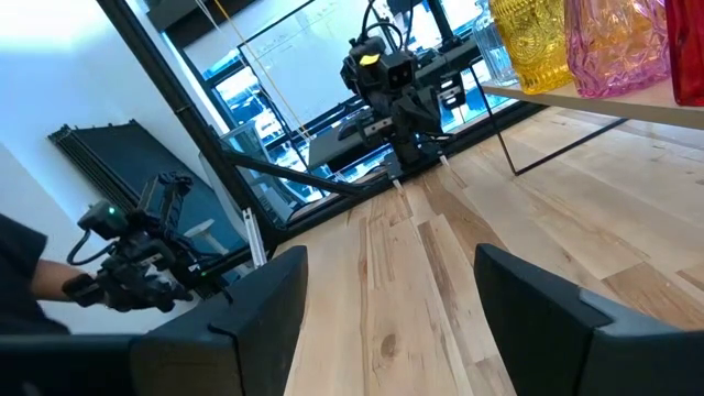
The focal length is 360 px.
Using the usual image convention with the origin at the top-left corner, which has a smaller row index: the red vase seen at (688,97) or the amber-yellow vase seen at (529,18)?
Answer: the amber-yellow vase
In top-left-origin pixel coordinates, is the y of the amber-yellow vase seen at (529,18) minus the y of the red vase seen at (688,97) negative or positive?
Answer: negative
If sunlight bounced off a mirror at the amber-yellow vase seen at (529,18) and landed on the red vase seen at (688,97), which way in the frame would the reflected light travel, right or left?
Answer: right
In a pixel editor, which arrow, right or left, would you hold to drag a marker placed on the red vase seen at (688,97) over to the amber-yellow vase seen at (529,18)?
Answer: left
